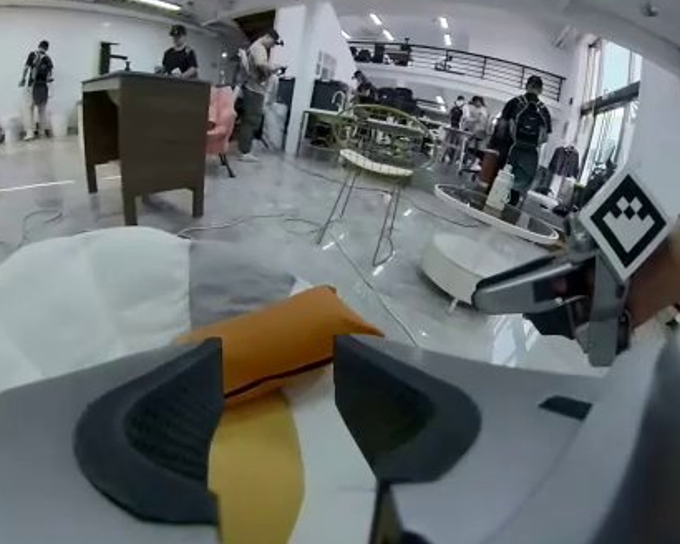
larger camera distance the spot at pixel <332, 150> or the spot at pixel <387, 199> ... the spot at pixel <332, 150>
larger camera distance the spot at pixel <219, 277> or the spot at pixel <296, 420> ... the spot at pixel <219, 277>
larger camera distance the spot at pixel <87, 261> or the spot at pixel <478, 234> ... the spot at pixel <478, 234>
the spot at pixel <181, 146> camera distance ... 920 mm
